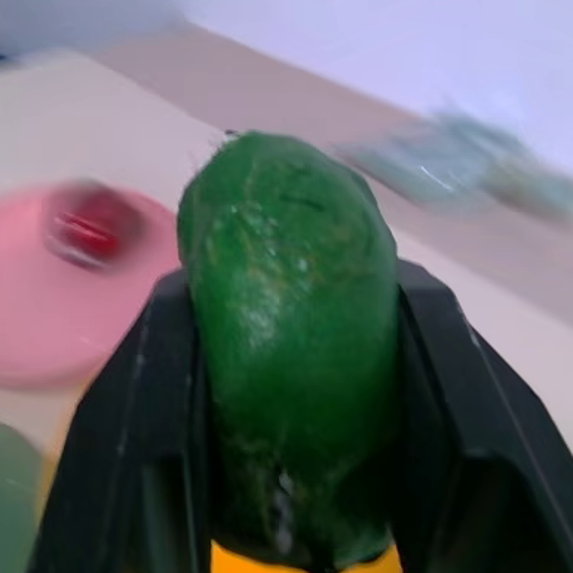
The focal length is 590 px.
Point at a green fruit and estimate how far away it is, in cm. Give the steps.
Pixel: (285, 239)
Edge pixels: (207, 365), (394, 342)
Span in pixels = sqrt((394 - 207)^2 + (365 - 342)^2) = 188 px
Real span ≈ 2.2 cm
Distance = focal length * real span / span in pixels = 590 * 2.2 / 188 = 6.9 cm
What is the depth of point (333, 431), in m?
0.064
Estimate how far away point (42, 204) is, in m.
0.456
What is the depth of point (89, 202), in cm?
39.6
